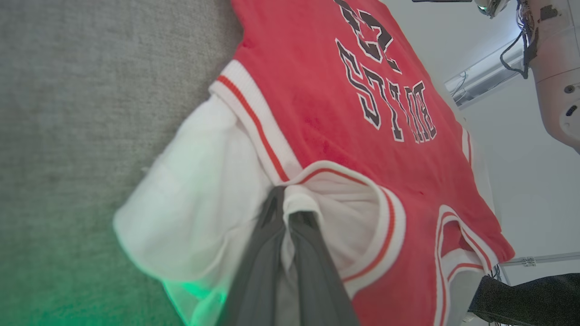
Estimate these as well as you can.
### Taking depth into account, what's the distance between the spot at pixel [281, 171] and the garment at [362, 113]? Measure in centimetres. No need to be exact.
8

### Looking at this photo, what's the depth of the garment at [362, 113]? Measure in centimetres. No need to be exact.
15

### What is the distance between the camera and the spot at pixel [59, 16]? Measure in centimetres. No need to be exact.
7

